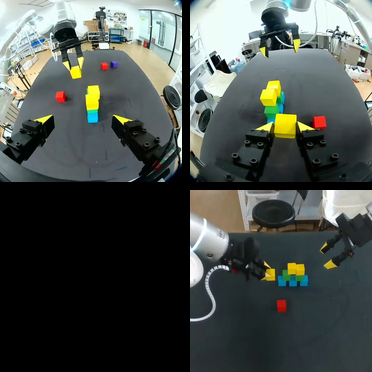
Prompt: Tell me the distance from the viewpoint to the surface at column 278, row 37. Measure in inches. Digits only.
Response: 60.4

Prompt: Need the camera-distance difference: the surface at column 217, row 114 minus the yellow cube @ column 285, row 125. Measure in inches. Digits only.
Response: 6.5

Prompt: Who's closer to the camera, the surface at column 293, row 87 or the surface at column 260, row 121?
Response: surface at column 260, row 121

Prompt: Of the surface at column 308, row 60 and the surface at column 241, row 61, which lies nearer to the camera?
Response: surface at column 308, row 60

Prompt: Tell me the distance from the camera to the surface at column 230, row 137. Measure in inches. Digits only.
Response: 7.7

